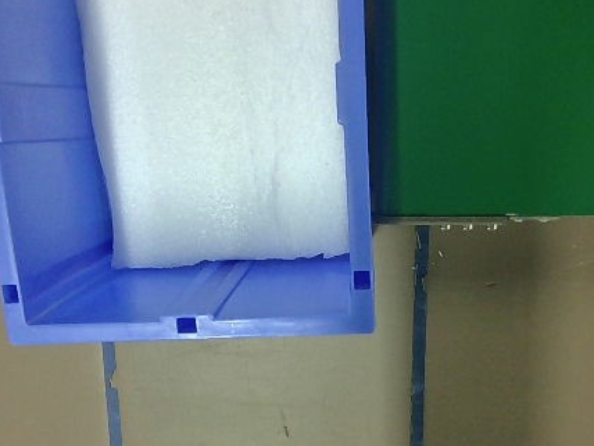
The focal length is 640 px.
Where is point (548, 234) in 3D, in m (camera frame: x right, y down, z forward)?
(0.179, 0.008, 0.453)

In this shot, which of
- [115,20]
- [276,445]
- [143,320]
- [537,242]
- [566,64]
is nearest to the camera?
[143,320]

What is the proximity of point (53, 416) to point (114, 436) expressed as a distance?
5.1 centimetres

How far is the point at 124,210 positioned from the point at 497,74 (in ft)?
0.838

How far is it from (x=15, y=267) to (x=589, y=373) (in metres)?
0.396

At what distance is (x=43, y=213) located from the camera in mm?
377

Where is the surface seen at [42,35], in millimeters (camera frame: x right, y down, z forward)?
(-149, -109, 390)

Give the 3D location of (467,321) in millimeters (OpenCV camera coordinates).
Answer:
(126, 73, 468)

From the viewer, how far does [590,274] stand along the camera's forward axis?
45.5 centimetres

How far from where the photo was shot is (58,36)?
16.07 inches

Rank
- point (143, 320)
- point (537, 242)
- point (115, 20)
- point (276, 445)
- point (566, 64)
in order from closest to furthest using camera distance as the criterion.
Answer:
point (143, 320) → point (566, 64) → point (115, 20) → point (537, 242) → point (276, 445)

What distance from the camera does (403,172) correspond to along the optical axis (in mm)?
388

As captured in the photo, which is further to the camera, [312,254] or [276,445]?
[276,445]

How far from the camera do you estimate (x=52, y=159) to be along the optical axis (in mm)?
389

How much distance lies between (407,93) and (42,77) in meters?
0.213

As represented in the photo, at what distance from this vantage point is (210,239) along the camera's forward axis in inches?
17.37

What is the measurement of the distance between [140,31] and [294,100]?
108 millimetres

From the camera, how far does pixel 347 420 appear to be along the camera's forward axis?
489mm

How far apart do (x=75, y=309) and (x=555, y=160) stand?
0.294 metres

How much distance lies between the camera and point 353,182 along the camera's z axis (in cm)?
32.2

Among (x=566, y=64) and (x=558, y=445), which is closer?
(x=566, y=64)

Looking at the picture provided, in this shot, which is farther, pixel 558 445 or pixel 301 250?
pixel 558 445

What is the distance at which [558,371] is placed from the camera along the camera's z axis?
1.536ft
